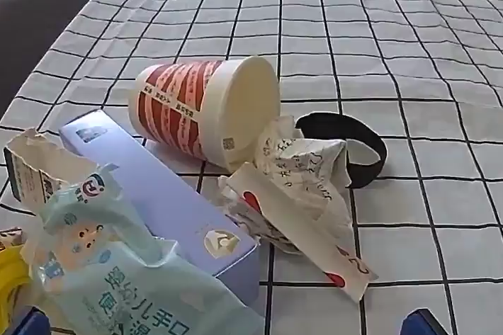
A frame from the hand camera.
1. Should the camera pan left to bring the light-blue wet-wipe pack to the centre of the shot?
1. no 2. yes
2
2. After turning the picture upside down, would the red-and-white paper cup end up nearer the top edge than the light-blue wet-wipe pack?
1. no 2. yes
1
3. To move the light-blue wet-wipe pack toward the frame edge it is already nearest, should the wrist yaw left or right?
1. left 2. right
2
